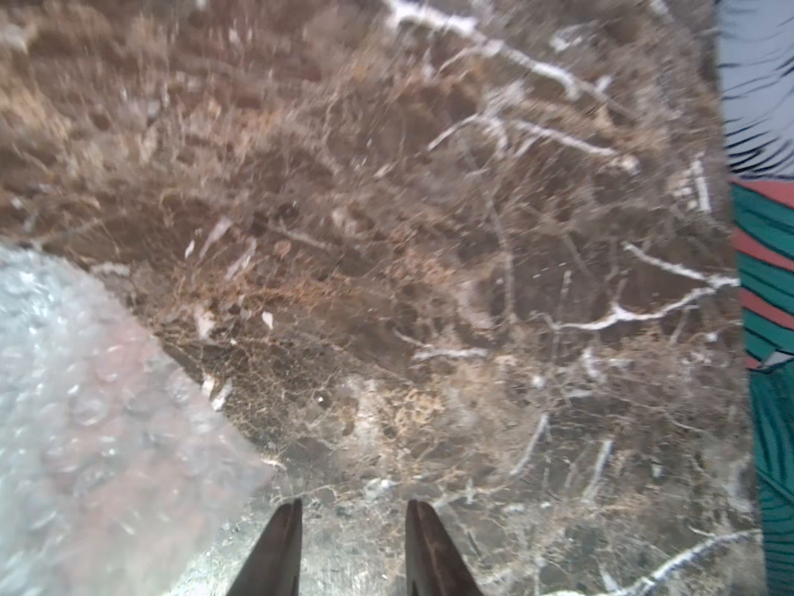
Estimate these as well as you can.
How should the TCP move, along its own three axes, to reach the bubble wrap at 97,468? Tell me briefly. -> Go 0.114m to the left, 0.037m down and 0.049m forward.
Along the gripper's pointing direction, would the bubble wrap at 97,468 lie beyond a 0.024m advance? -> yep
